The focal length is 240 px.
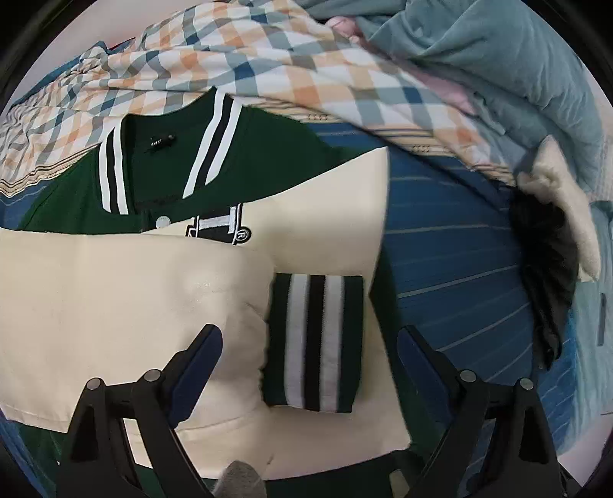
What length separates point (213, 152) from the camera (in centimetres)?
21.5

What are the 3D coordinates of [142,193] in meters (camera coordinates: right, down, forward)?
(-0.170, -0.068, 0.191)

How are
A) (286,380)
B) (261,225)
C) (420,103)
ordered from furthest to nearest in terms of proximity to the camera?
(420,103), (261,225), (286,380)

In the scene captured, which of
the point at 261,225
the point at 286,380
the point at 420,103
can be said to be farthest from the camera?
the point at 420,103

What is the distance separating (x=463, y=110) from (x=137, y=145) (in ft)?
1.75

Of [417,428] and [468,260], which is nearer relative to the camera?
[417,428]

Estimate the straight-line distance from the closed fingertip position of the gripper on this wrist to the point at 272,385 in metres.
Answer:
0.06

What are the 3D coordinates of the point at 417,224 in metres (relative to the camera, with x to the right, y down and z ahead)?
(0.119, -0.039, 0.236)

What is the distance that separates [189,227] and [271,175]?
0.10 m

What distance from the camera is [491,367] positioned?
0.662 ft

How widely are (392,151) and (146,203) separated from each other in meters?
0.28

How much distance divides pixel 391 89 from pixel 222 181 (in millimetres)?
267

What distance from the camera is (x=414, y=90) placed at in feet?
0.85

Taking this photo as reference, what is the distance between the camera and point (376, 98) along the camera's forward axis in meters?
0.25

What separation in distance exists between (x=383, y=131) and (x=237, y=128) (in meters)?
0.17

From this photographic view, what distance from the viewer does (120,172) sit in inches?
7.28

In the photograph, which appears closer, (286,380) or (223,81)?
(286,380)

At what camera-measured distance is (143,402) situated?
51mm

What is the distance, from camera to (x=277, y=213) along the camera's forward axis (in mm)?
197

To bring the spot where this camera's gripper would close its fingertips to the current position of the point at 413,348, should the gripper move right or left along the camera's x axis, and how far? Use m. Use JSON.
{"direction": "right", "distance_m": 0.047}

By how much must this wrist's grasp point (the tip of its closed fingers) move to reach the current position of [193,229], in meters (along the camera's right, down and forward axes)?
(-0.096, -0.060, 0.051)

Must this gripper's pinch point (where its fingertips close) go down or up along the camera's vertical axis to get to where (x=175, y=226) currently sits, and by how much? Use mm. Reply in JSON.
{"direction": "up", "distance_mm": 64}

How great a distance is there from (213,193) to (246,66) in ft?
0.66

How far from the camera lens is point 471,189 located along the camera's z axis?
0.27 meters

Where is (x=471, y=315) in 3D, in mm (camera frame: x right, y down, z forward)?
(190, 65, 219)

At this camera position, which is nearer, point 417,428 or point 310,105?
point 417,428

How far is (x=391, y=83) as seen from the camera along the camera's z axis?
25.5 cm
